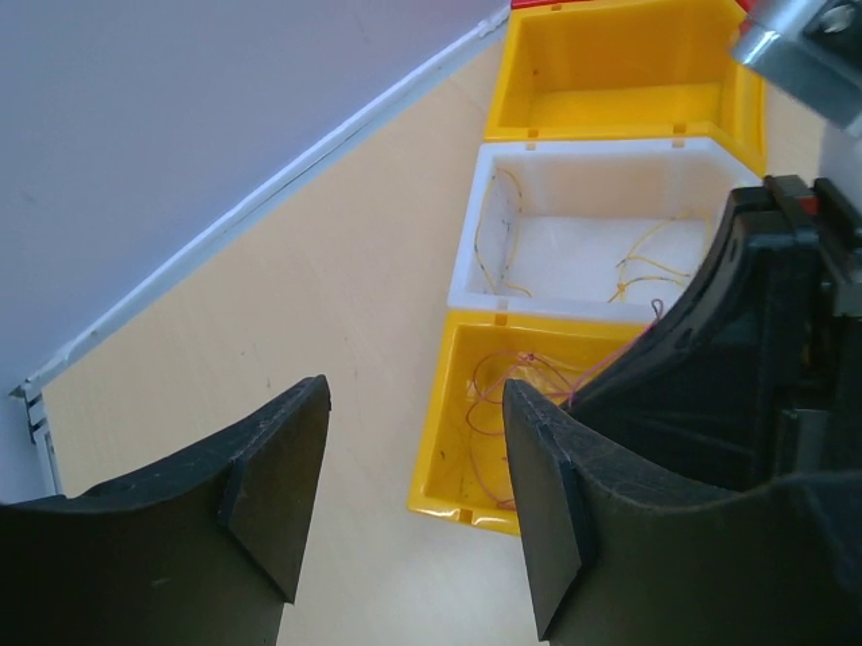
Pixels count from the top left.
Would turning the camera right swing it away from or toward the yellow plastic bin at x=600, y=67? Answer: toward
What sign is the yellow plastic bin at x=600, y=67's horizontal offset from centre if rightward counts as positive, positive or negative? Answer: positive
